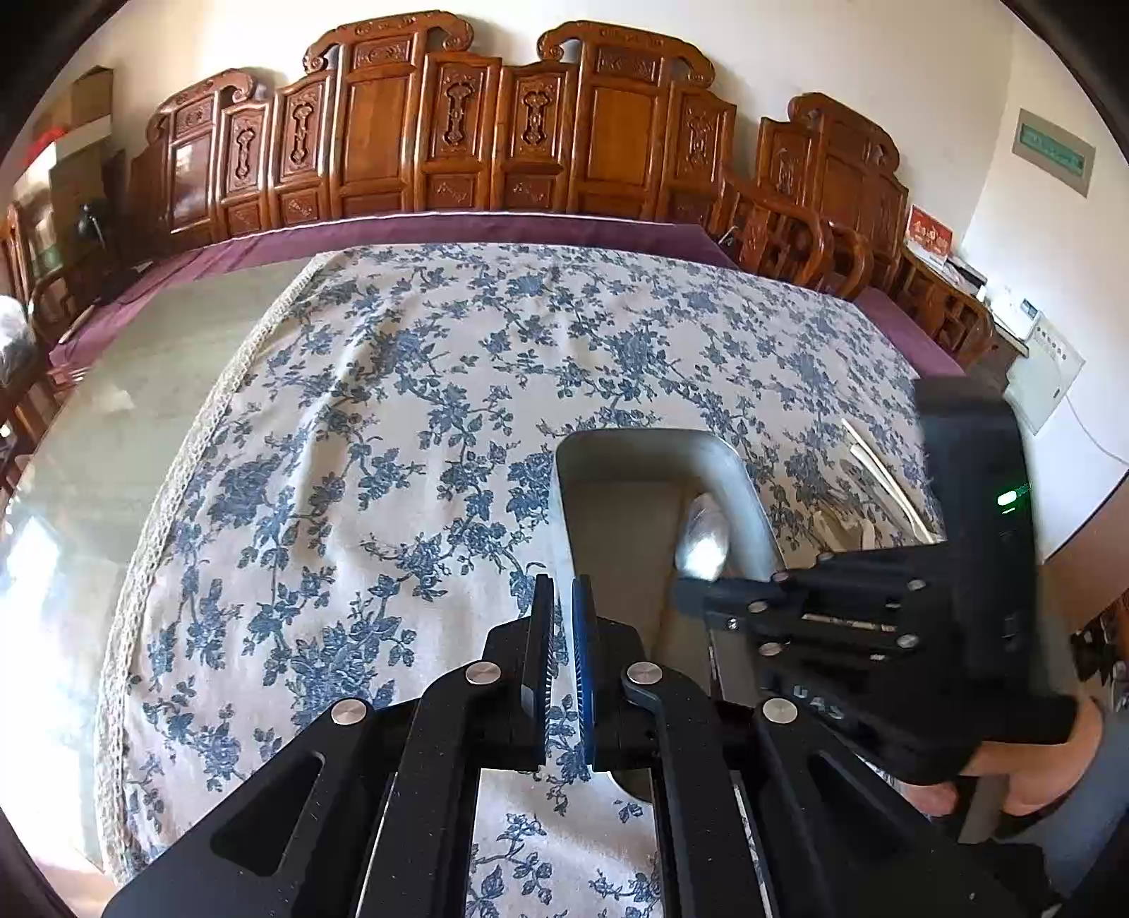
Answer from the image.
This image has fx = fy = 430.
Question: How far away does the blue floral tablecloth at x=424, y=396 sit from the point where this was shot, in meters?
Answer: 0.35 m

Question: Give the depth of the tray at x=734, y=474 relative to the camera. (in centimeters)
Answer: 27 cm

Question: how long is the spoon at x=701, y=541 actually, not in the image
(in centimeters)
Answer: 4 cm

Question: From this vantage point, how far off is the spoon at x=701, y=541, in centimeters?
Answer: 19 cm

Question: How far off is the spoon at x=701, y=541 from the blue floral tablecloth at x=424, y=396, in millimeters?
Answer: 257 mm

